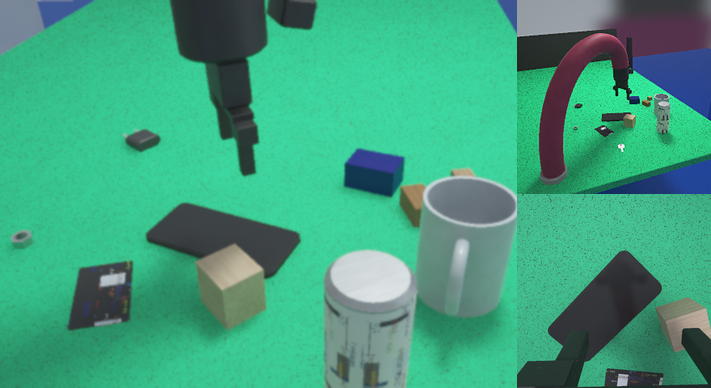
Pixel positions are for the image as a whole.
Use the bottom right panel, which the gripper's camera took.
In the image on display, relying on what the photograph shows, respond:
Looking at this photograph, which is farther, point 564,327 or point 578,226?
point 564,327

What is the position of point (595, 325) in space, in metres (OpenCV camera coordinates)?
(-0.025, 0.046, 0.225)

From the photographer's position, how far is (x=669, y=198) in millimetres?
196

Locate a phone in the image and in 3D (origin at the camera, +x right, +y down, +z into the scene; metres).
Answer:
[607, 303], at (-0.008, 0.016, 0.218)

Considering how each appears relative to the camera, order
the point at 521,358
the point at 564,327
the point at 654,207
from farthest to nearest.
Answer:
the point at 521,358 > the point at 564,327 > the point at 654,207

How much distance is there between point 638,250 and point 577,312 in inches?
4.41

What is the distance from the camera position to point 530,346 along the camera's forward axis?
241mm

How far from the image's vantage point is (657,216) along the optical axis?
0.660ft

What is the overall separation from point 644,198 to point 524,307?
0.206 m

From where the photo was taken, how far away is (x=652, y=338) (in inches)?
9.36

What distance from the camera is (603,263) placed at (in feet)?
0.703

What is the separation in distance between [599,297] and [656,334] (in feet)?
0.316

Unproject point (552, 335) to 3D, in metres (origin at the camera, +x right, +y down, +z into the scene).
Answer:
(-0.083, 0.060, 0.228)

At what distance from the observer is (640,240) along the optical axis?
8.17 inches

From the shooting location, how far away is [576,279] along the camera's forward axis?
8.63 inches

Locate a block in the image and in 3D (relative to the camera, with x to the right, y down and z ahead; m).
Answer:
(681,319), at (0.074, 0.031, 0.182)

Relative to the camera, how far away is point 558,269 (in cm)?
21.6

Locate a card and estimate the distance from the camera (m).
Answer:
(632, 378), 0.252 m

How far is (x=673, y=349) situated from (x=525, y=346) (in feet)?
0.656
